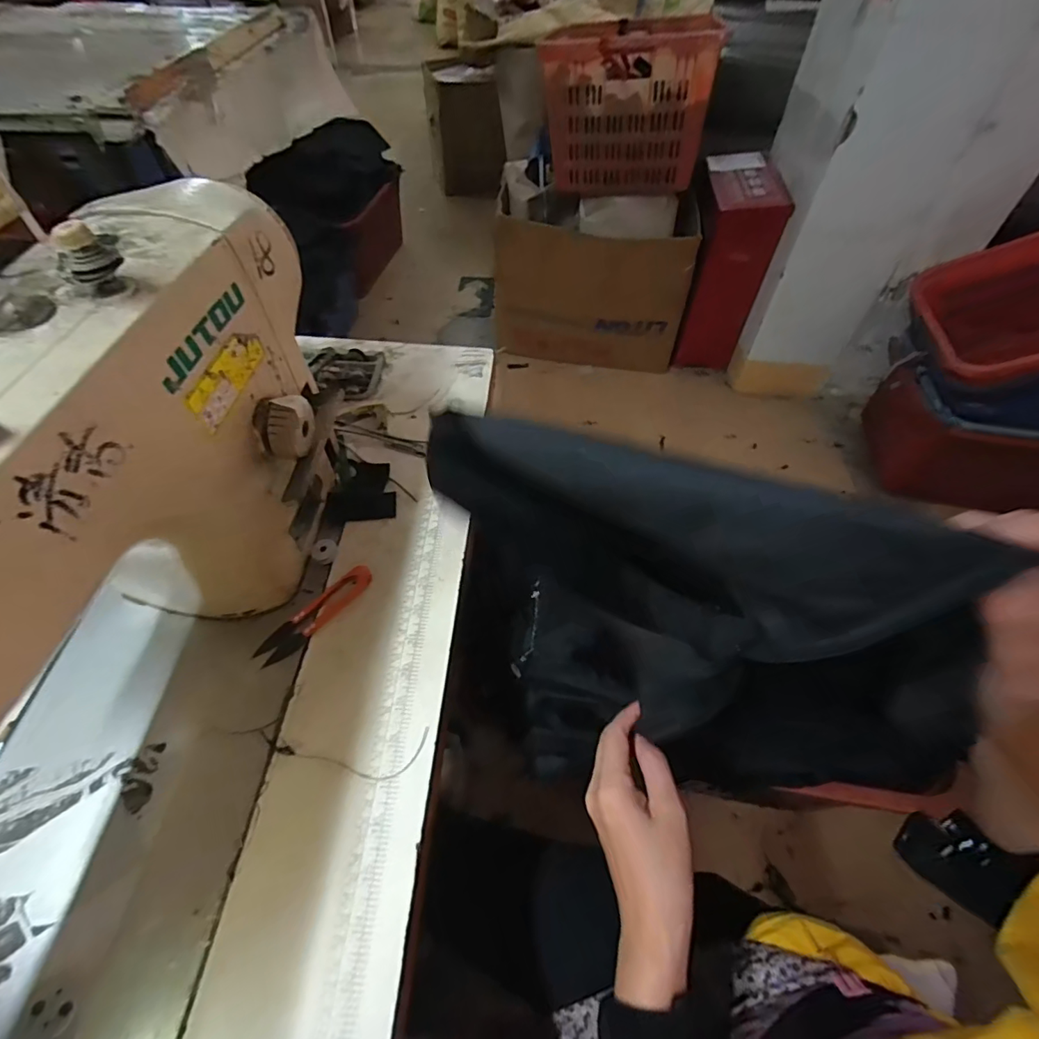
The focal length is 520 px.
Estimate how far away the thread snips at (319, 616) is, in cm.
40.8
